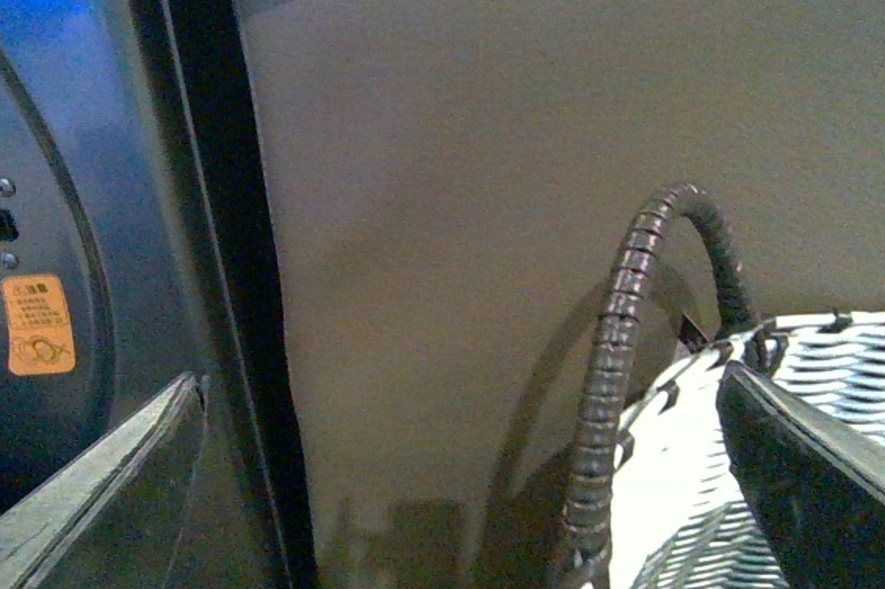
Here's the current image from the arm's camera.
| the woven basket at pixel <769, 455> depth from viewpoint | 0.088 metres. |
| the woven basket at pixel <769, 455> sideways correction | 0.045 metres to the right. |
| measured fingertip distance to the dark wrapped handle at pixel <613, 346> | 0.079 metres. |
